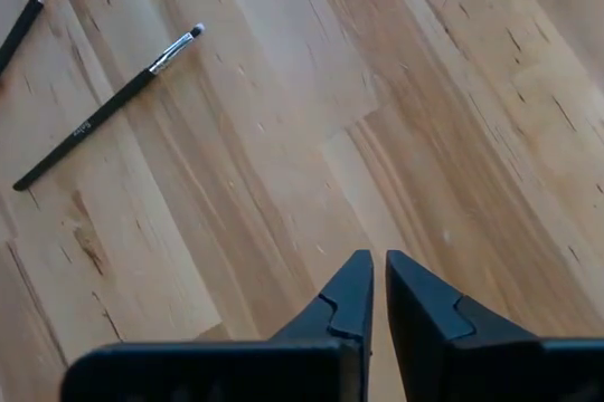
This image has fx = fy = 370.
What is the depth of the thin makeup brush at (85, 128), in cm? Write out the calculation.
Physical size ~ 14.3 cm
Endpoints: (16, 190), (202, 26)
Size in pixels = sqrt((202 - 16)**2 + (190 - 26)**2) = 248 px
Depth = focal length * physical size / size in pixels = 370 * 14.3 / 248 = 21.3 cm
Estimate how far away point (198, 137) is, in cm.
19.8
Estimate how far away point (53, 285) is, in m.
0.20
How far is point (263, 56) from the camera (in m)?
0.20
